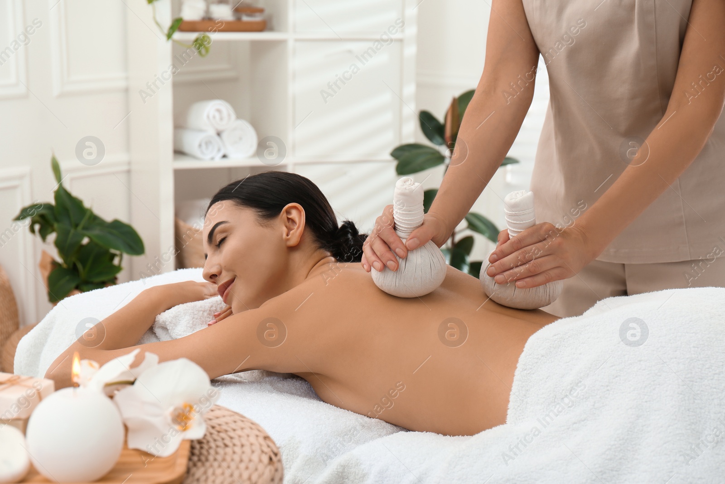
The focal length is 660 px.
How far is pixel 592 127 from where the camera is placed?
1248mm

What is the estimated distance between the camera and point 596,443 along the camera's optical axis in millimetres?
848

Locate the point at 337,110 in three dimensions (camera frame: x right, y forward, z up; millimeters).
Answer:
(-100, 2674, 530)

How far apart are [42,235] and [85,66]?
0.71 metres

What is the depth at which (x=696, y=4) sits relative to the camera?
106 centimetres

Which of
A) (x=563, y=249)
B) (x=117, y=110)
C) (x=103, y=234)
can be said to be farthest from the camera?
(x=117, y=110)

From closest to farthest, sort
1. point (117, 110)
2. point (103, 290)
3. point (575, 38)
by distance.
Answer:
point (575, 38)
point (103, 290)
point (117, 110)

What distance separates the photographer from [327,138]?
268cm

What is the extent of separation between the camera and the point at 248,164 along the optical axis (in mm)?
2541

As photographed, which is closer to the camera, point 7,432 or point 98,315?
point 7,432

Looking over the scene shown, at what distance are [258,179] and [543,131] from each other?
0.62 metres

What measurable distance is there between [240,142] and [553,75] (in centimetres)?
153

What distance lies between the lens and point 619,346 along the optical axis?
92 cm

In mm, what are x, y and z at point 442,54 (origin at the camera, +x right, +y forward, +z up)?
(388, 3207, 910)

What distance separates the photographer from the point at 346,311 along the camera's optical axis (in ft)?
3.76

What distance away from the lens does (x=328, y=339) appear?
3.74 ft

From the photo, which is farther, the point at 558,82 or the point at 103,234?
the point at 103,234

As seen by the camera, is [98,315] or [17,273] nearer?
[98,315]

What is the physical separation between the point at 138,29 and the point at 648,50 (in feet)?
6.31

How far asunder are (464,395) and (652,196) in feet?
1.41

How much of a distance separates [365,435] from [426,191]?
1.48m

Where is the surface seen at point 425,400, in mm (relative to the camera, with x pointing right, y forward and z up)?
(103, 1078, -258)

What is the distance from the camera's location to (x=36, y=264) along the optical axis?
2428 mm
